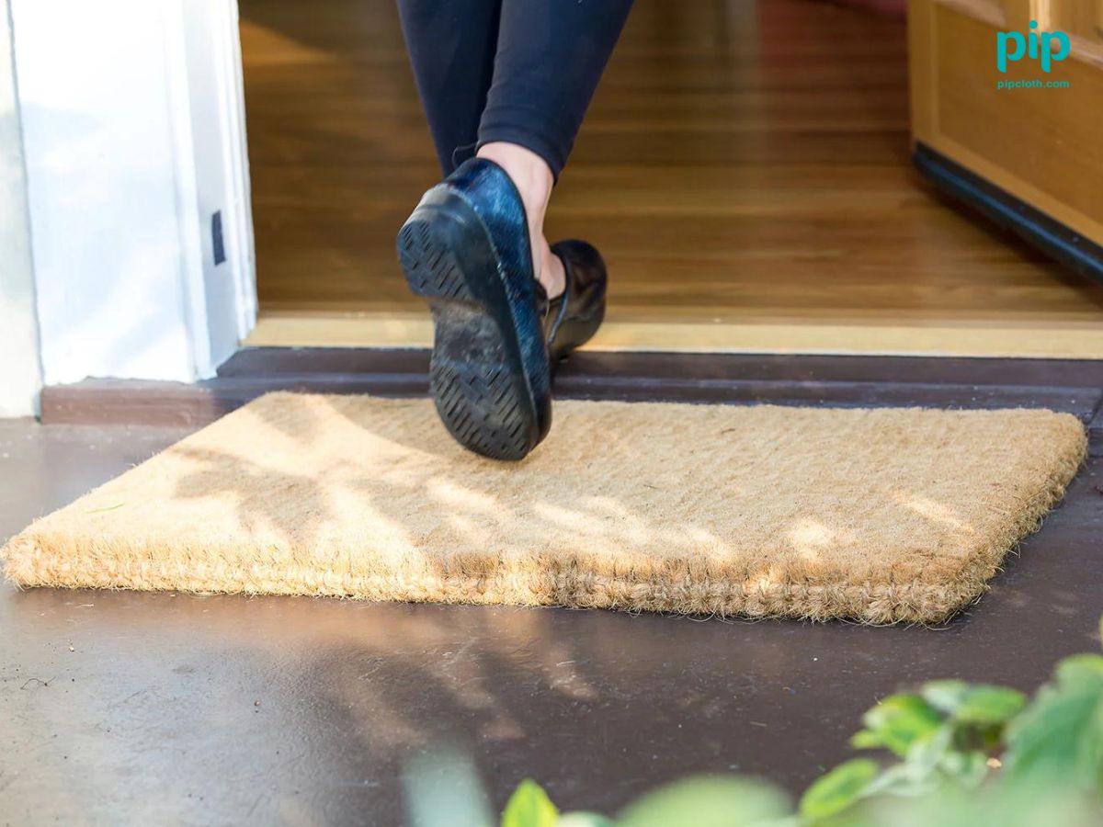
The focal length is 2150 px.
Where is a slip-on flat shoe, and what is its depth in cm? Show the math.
Pixel: (482, 310)
Edge pixels: (458, 169), (506, 458)
Size in pixels = sqrt((506 - 458)^2 + (458 - 169)^2) = 293 px
Physical size ≈ 24.0 cm
Depth = focal length * physical size / size in pixels = 2150 * 24.0 / 293 = 176.1 cm
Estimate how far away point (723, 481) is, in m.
1.83
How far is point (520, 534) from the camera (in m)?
1.73
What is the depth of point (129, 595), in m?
1.73
